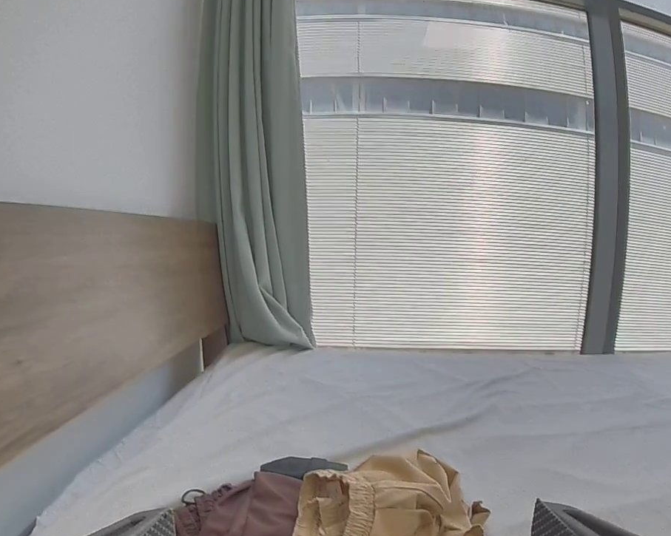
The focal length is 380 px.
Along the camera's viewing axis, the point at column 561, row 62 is 1494 mm out.
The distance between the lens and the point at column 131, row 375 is 805 mm.
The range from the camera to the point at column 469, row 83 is 1513 mm.
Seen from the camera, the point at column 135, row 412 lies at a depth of 840 mm.
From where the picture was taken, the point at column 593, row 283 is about 1505 mm away.
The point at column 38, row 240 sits 567 mm from the camera.
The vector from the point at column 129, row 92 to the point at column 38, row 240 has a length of 533 mm.
